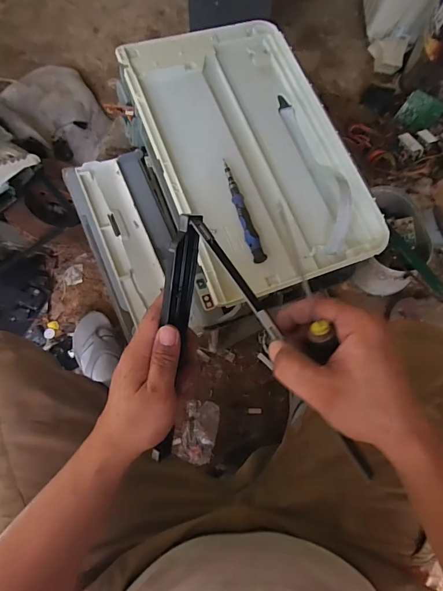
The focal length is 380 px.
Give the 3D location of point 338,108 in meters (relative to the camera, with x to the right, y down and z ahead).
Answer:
(0.358, -0.574, 1.163)

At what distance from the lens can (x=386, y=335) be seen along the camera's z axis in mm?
248

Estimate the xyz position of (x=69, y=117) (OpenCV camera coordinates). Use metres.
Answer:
(-0.438, -0.513, 1.092)

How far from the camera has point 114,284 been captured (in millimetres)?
575

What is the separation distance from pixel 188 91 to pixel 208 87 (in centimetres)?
3.2

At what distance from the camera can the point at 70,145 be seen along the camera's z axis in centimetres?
107.6

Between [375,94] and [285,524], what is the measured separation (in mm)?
1249

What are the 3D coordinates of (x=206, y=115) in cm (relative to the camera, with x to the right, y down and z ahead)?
(-2.2, -26.3, 55.3)

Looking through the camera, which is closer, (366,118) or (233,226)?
(233,226)

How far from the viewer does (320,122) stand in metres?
0.567

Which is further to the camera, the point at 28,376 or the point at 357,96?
the point at 357,96

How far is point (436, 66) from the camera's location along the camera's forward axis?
3.587ft

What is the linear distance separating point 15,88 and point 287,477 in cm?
115.7

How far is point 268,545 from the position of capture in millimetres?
355

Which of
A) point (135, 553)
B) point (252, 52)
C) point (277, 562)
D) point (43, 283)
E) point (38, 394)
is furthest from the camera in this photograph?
point (43, 283)

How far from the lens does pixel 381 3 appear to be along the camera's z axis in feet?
3.974

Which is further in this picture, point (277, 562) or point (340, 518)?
point (340, 518)

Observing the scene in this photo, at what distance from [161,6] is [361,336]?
1.522 meters

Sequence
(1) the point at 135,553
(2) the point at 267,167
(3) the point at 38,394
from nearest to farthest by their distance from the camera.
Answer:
(1) the point at 135,553
(3) the point at 38,394
(2) the point at 267,167

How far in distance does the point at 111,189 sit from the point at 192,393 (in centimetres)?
51.4

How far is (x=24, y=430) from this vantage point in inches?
15.43

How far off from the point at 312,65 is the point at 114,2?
0.721 meters

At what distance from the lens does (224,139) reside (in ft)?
1.771
